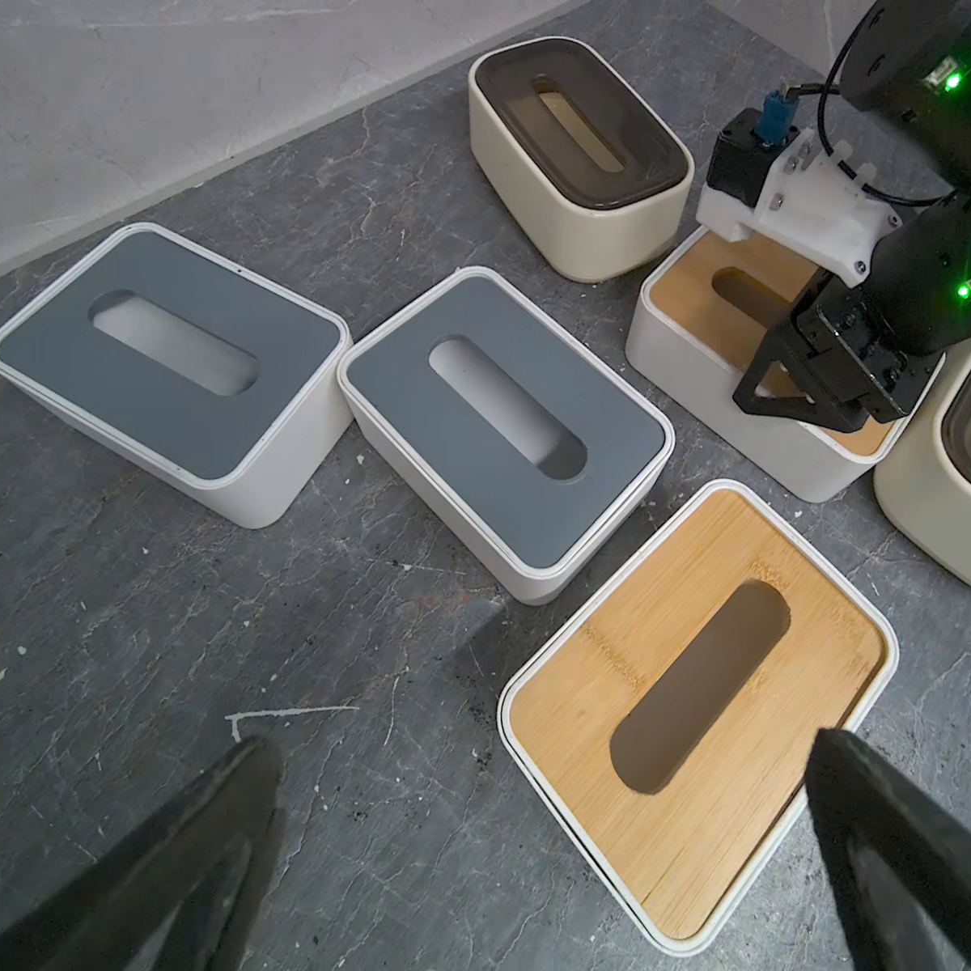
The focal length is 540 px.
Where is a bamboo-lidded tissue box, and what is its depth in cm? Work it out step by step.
Pixel: (727, 649)
Edge pixels: (577, 846), (842, 575)
Size in pixels = √((842 − 577)² + (846 − 575)²) = 379 px
True size ≈ 17.8 cm
Distance from the camera = focal length × true size / size in pixels = 540 × 17.8 / 379 = 25.4 cm
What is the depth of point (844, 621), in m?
0.273
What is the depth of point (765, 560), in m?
0.285
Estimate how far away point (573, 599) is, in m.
0.327
